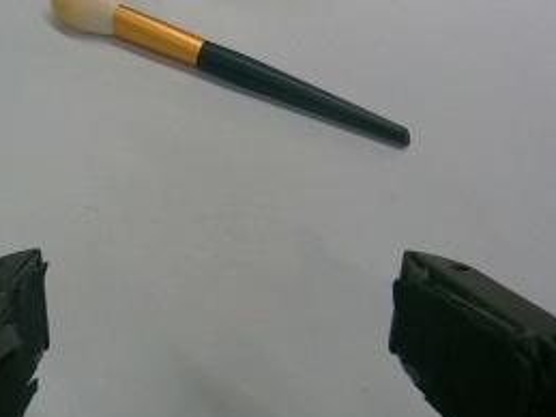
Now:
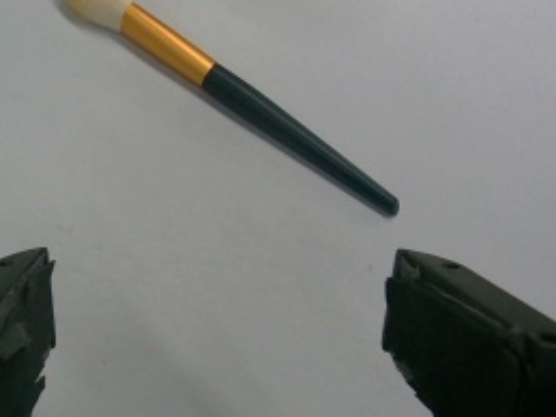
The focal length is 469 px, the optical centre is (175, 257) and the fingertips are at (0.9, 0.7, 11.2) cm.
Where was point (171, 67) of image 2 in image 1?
[165, 55]
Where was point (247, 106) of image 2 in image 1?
[243, 73]
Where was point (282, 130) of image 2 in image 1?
[281, 88]
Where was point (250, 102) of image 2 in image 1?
[244, 68]
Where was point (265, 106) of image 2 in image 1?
[259, 69]
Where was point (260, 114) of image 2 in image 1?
[257, 79]
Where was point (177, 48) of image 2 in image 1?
[167, 35]
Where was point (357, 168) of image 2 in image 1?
[361, 108]
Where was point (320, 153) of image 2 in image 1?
[322, 101]
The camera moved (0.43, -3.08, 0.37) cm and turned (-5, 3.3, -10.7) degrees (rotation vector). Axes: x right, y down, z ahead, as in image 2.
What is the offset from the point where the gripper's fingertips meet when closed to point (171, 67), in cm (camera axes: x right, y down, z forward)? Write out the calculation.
Same point in image 1: (165, 55)
Lens distortion: small
Without the rotation = (165, 55) rotated by (5, -3.3, 10.7) degrees = (180, 4)
Disparity in y = 4 − 67 = -63 px
Pixels from centre = 4 − 257 = -253 px
Depth = (focal length × move down − pixels from centre × move ahead) / disparity = (469 × (-3.08) − (-253) × 0.37) / (-63) = (-1444.52 − (-93.61)) / (-63) = -1350.91 / (-63) = 21.4 cm
Right of the camera = (x − centre x) × depth / focal length = (171 − 175) × 21.4 / 469 = -0.2 cm
Down from the camera = (y − centre y) × depth / focal length = (67 − 257) × 21.4 / 469 = -8.7 cm
From the fingertips = (right, down, depth) − fingertips = (-0.2, -8.7, 21.4) − (0.9, 0.7, 11.2) = (-1.1, -9.4, 10.2) cm
Would the fingertips close on that exact spot? no
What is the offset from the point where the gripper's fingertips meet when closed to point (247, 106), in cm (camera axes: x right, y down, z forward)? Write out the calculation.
Same point in image 1: (243, 73)
Lens distortion: small
Without the rotation = (243, 73) rotated by (5, -3.3, 10.7) degrees = (256, 40)
Disparity in y = 40 − 106 = -66 px
Pixels from centre = 40 − 257 = -217 px
Depth = (focal length × move down − pixels from centre × move ahead) / disparity = (469 × (-3.08) − (-217) × 0.37) / (-66) = (-1444.52 − (-80.29)) / (-66) = -1364.23 / (-66) = 20.7 cm
Right of the camera = (x − centre x) × depth / focal length = (247 − 175) × 20.7 / 469 = 3.2 cm
Down from the camera = (y − centre y) × depth / focal length = (106 − 257) × 20.7 / 469 = -6.7 cm
From the fingertips = (right, down, depth) − fingertips = (3.2, -6.7, 20.7) − (0.9, 0.7, 11.2) = (2.3, -7.4, 9.5) cm
Would the fingertips close on that exact spot? no
